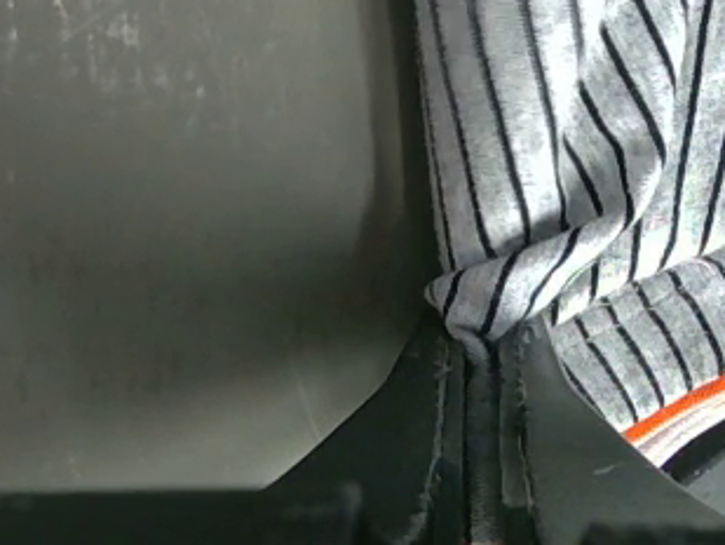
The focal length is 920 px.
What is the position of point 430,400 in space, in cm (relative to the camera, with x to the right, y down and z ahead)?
(0.8, 1.4, 10.4)

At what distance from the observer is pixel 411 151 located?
0.125 m

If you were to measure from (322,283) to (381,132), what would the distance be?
22 millimetres

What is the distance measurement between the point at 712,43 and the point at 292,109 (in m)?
0.066

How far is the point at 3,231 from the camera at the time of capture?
9.5cm

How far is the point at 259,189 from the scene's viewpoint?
112 mm

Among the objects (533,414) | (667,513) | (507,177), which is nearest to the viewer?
(667,513)

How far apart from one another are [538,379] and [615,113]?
4.1 cm

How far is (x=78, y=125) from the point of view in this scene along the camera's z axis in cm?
9.4

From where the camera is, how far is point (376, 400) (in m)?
0.106

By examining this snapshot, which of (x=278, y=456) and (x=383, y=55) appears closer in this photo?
(x=383, y=55)

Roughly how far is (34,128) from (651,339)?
10.9cm

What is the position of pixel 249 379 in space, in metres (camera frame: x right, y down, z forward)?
(-0.015, 0.014, 0.126)

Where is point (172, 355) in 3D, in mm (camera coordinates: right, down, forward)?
(-23, 10, 116)

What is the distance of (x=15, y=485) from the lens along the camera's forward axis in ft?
0.362

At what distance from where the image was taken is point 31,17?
0.086 m

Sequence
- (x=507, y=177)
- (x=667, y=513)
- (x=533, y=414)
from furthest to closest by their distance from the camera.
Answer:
1. (x=507, y=177)
2. (x=533, y=414)
3. (x=667, y=513)

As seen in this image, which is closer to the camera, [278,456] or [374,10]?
[374,10]

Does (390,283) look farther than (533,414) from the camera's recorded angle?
Yes

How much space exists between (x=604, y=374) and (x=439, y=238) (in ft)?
0.141

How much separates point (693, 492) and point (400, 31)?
192 mm

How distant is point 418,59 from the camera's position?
116mm

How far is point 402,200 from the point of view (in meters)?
0.129
